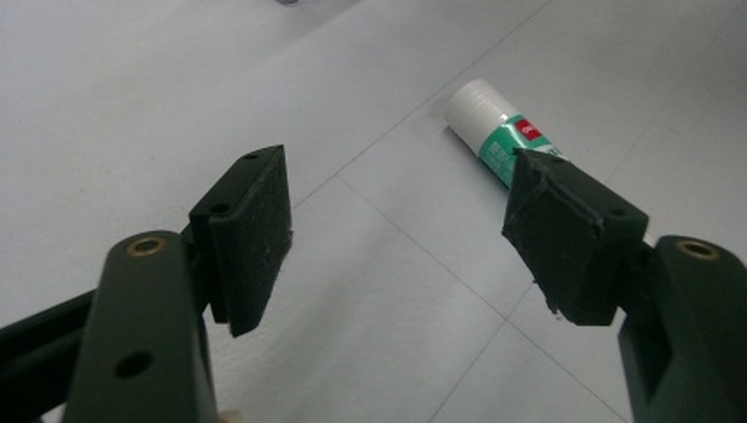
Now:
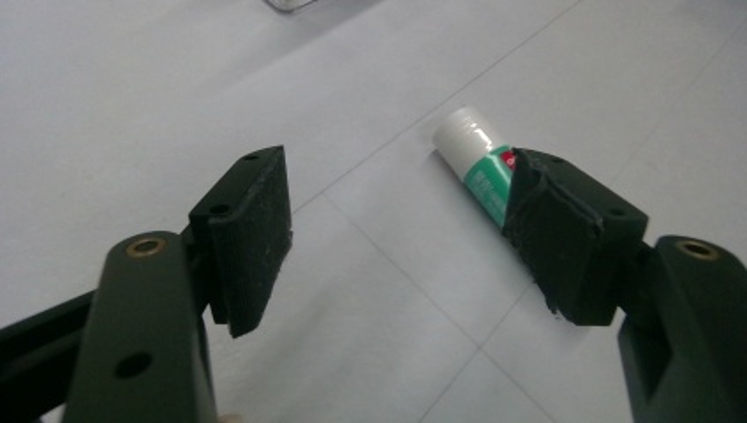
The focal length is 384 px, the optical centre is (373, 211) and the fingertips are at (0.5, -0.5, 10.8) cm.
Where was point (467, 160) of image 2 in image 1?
[481, 132]
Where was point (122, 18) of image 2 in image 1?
[128, 19]
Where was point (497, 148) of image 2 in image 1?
[512, 118]
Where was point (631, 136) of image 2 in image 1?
[648, 102]
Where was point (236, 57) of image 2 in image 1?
[243, 49]
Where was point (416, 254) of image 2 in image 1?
[435, 230]
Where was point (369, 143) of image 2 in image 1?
[380, 124]
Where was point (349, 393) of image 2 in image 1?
[376, 370]
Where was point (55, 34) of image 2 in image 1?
[65, 37]
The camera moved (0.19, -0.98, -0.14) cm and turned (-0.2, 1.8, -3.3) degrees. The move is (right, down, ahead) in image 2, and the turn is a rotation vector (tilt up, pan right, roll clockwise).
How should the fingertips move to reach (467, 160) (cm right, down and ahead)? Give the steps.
In image 1: (481, 132)
Lens distortion: small
With the camera's turn undone = (481, 132) rotated by (0.2, -1.8, 3.3) degrees = (473, 137)
Parallax in y = 137 − 160 = -23 px
Pixels from centre = 137 − 211 = -74 px
Depth = (focal length × move down − pixels from centre × move ahead) ÷ parallax = (384 × (-0.98) − (-74) × (-0.14)) ÷ (-23) = (-376.32 − 10.36) ÷ (-23) = -386.68 ÷ (-23) = 16.8 cm
Right of the camera = (x − centre x) × depth ÷ focal length = (467 − 373) × 16.8 ÷ 384 = 4.1 cm
Down from the camera = (y − centre y) × depth ÷ focal length = (160 − 211) × 16.8 ÷ 384 = -2.2 cm
Offset = (right, down, depth) − fingertips = (4.1, -2.2, 16.8) − (0.5, -0.5, 10.8) = (3.6, -1.7, 6.0) cm
Between the fingers? no
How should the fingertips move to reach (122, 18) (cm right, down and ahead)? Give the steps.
In image 1: (128, 19)
Lens distortion: small
With the camera's turn undone = (128, 19) rotated by (0.2, -1.8, 3.3) degrees = (122, -1)
Parallax in y = -1 − 18 = -19 px
Pixels from centre = -1 − 211 = -212 px
Depth = (focal length × move down − pixels from centre × move ahead) ÷ parallax = (384 × (-0.98) − (-212) × (-0.14)) ÷ (-19) = (-376.32 − 29.68) ÷ (-19) = -406 ÷ (-19) = 21.4 cm
Right of the camera ≈ -14.2 cm
Down from the camera ≈ -10.9 cm
Offset = (right, down, depth) − fingertips = (-14.2, -10.9, 21.4) − (0.5, -0.5, 10.8) = (-14.7, -10.4, 10.6) cm
Between the fingers? no
